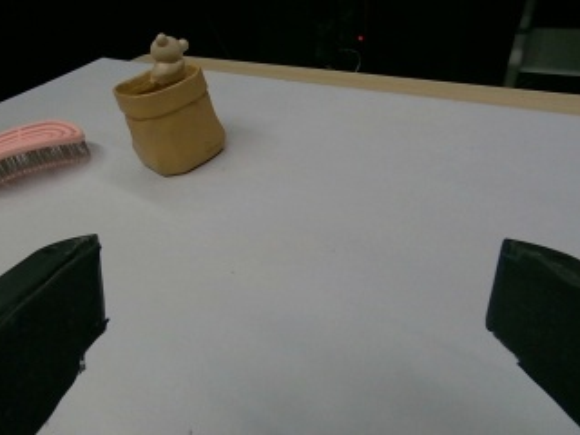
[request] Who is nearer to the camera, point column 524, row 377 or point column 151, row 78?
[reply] Point column 524, row 377
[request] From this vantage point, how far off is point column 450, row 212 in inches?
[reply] Approximately 10.7 inches
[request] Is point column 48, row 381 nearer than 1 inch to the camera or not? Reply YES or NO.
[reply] NO
